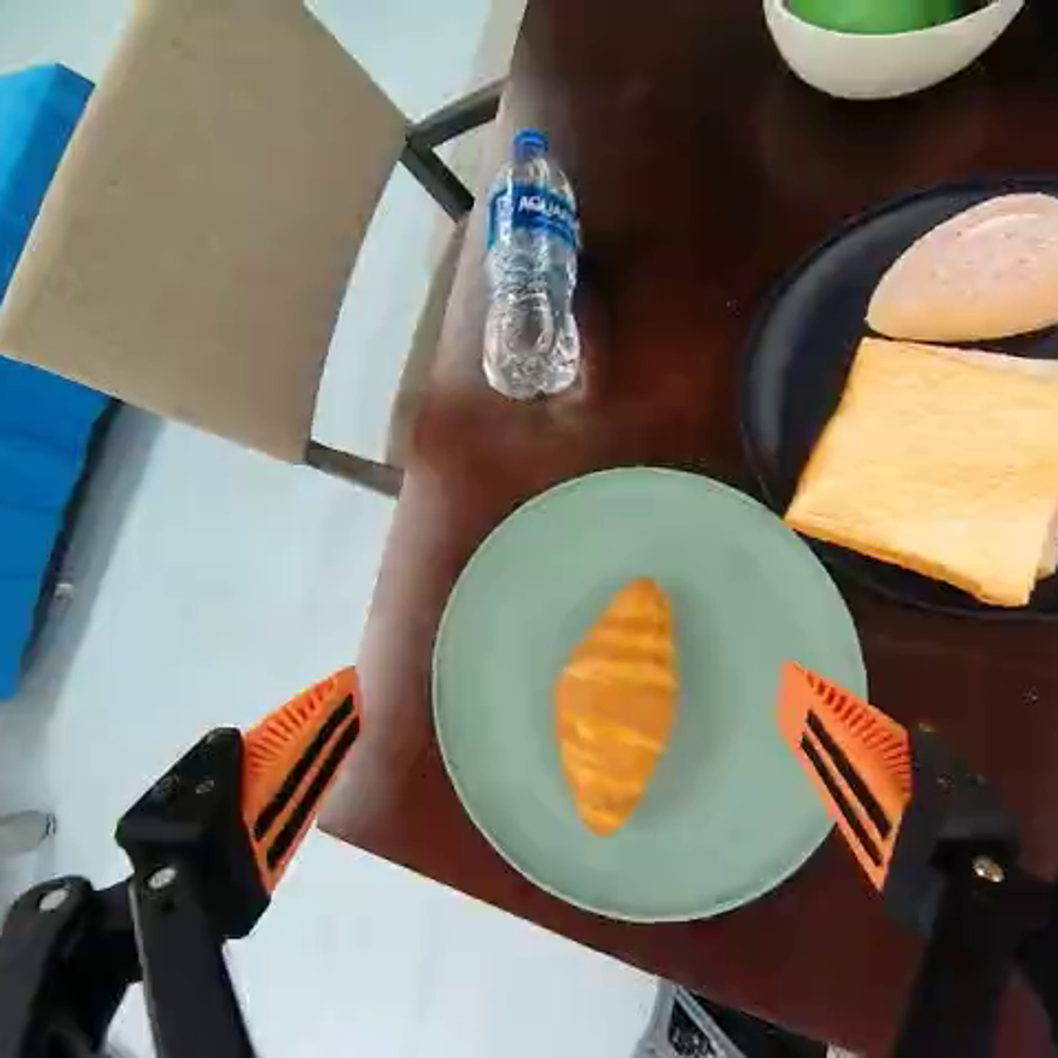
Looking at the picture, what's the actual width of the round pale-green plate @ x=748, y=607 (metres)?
Best guess: 0.256 metres.
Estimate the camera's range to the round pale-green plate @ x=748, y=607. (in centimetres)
About 30.4 centimetres from the camera.
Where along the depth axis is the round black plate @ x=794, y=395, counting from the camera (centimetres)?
Its depth is about 32.4 centimetres.
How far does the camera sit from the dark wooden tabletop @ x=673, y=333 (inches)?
Looks like 14.4 inches.
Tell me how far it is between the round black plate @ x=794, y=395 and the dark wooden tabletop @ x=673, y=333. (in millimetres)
I get 95 millimetres.
